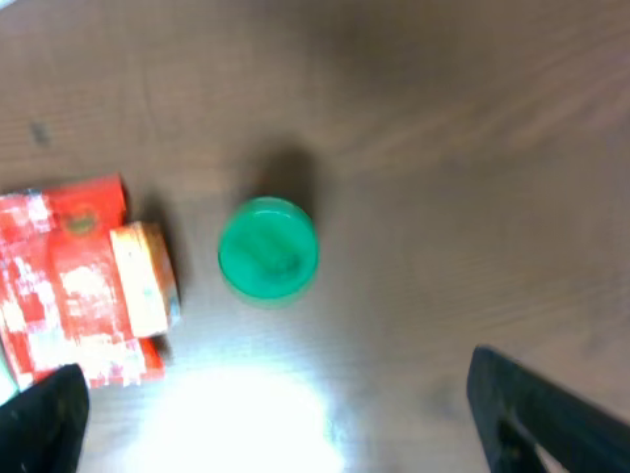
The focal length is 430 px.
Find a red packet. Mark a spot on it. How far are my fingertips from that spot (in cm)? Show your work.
Where the fingertips would meet: at (265, 391), depth ≈ 9.5 cm
Red packet: at (53, 275), depth ≈ 32.3 cm
Ahead = object depth − fingertip depth = 32.3 − 9.5 = 22.8 cm
Right of the fingertips ≈ -16.2 cm
Down from the fingertips ≈ -0.4 cm
Total distance = √(ahead² + right² + down²) = √(22.8² + (-16.2)² + (-0.4)²) = 28.0 cm
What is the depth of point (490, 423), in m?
0.085
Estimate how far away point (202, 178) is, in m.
0.357
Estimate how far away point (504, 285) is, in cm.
35.1
